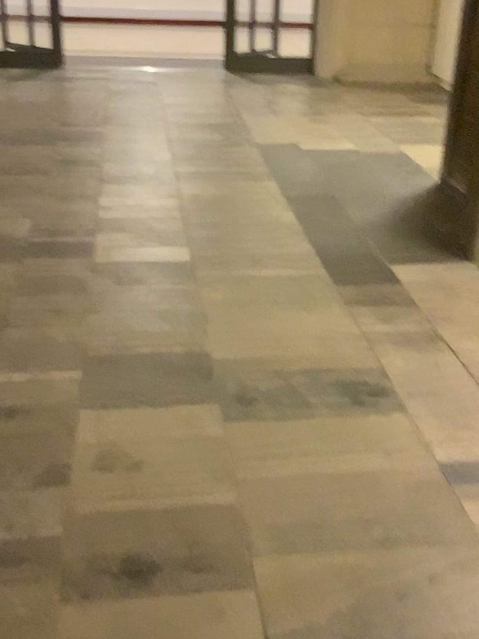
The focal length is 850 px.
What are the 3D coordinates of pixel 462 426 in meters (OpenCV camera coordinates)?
(0.71, 0.34, 2.71)

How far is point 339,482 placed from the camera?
2.42 m

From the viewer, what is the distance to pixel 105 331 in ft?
10.6

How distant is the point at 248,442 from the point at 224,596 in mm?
652

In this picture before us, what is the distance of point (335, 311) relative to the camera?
3464mm

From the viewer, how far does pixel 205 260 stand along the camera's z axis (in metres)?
3.91

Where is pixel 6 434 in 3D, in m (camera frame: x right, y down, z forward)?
(-0.69, 0.34, 2.57)

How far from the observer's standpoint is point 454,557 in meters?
2.15

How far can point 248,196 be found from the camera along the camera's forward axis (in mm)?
4797

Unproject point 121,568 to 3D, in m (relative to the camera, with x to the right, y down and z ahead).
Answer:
(-0.28, 0.60, 2.06)

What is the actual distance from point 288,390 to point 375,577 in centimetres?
90

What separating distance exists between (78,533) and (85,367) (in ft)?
2.92

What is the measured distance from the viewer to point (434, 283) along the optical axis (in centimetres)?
379

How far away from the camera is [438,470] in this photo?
8.15ft

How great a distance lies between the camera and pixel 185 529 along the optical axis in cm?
220
